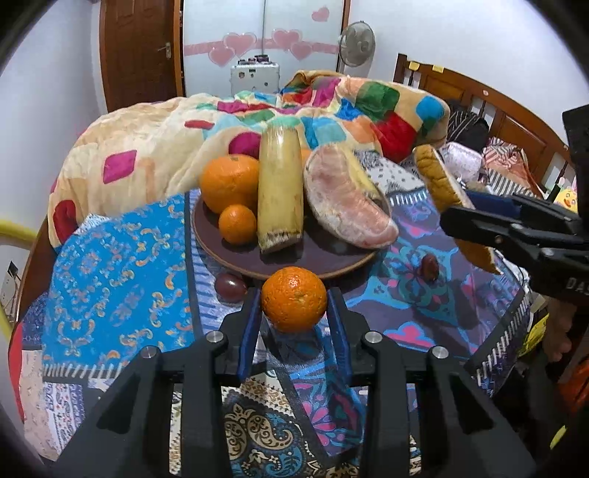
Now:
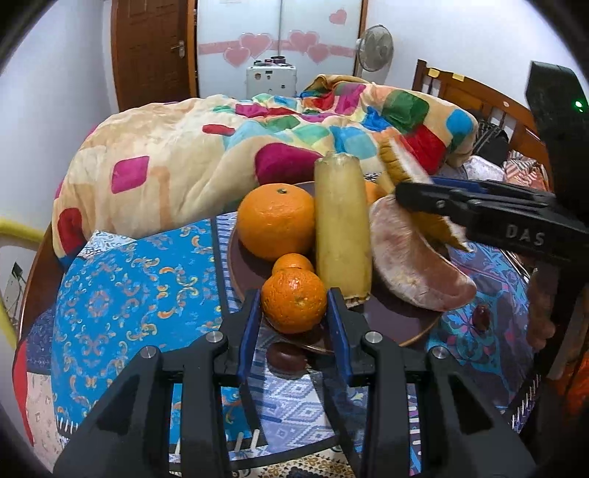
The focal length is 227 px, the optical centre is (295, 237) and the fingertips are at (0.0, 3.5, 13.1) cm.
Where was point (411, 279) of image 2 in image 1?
[336, 212]
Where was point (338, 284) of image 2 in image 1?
[269, 222]
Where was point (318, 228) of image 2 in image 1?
[259, 182]
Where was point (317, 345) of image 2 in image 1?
[255, 269]
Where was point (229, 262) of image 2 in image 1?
[194, 220]
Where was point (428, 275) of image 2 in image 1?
[353, 212]
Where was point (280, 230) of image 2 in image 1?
[229, 186]
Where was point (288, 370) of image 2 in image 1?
[231, 296]
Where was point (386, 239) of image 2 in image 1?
[320, 178]
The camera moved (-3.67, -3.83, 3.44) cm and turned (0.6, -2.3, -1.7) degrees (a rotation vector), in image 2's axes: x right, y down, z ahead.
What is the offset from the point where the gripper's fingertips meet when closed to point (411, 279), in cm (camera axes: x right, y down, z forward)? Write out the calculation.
Match in image 1: (336, 212)
Lens distortion: too large to triangulate
Depth ≈ 13.7 cm
Right of the camera ≈ 7.8 cm
Down from the camera ≈ 2.9 cm
From the fingertips = (right, down, depth) - fingertips = (7.8, 2.9, 13.7) - (0.0, 3.5, 13.1) = (7.8, -0.6, 0.6) cm
Between the fingers? no
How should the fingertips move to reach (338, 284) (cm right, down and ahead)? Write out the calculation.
Match in image 1: (269, 222)
Lens distortion: small
With the camera's turn undone = (269, 222) rotated by (-0.6, 2.3, 1.7) degrees = (279, 224)
Parallax in y = 224 - 284 = -60 px
Pixels from centre = 224 - 237 = -13 px
Depth = (focal length * move down - pixels from centre * move ahead) / parallax = (227 * (-3.83) - (-13) * 3.44) / (-60) = (-869.41 - (-44.72)) / (-60) = -824.69 / (-60) = 13.7 cm
Right of the camera ≈ 2.7 cm
Down from the camera ≈ 3.0 cm
From the fingertips = (right, down, depth) - fingertips = (2.7, 3.0, 13.7) - (0.0, 3.5, 13.1) = (2.7, -0.5, 0.6) cm
Between the fingers? maybe
